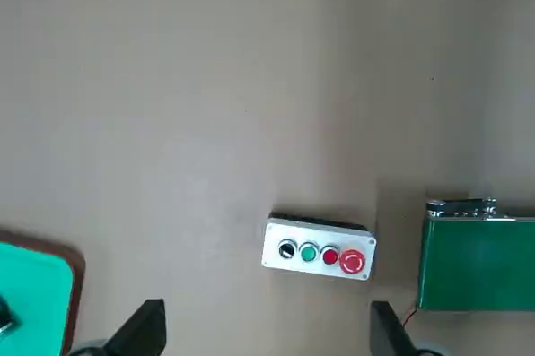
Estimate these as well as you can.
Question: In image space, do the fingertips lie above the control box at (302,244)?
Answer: no

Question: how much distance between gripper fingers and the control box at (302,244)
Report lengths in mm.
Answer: 377

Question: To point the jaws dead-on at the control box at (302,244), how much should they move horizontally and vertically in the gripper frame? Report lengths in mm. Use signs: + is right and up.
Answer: (+22, -74)

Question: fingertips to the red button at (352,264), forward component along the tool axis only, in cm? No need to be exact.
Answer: 35

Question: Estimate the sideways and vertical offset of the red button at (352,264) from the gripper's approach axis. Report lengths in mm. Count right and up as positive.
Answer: (+97, -100)

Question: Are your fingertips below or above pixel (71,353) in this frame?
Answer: above

